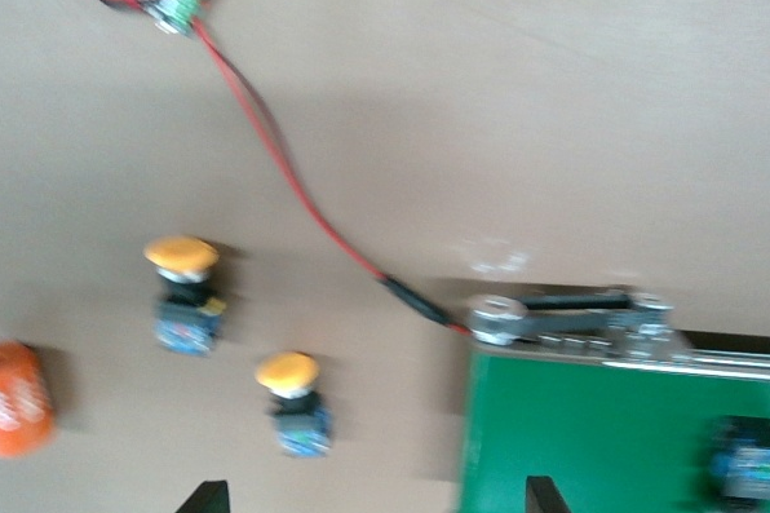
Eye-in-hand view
Does a band rising from the image's bottom edge touch the yellow-capped button at [180, 255] before it touches the yellow button at [286, 372]?
Answer: no
Would the yellow button at [286, 372] have to move rightward in the image to sit directly above or below the orange cylinder at [25, 424]?
Answer: no
With a barrier placed midway between the orange cylinder at [25, 424] and the yellow button at [286, 372], which side of it in the image, left or right, would the arm reach to grab the yellow button at [286, 372]?
Answer: right
If the image is revealed gradually from the bottom up, which of the orange cylinder at [25, 424] or the yellow-capped button at [180, 255] appears last?
Answer: the yellow-capped button
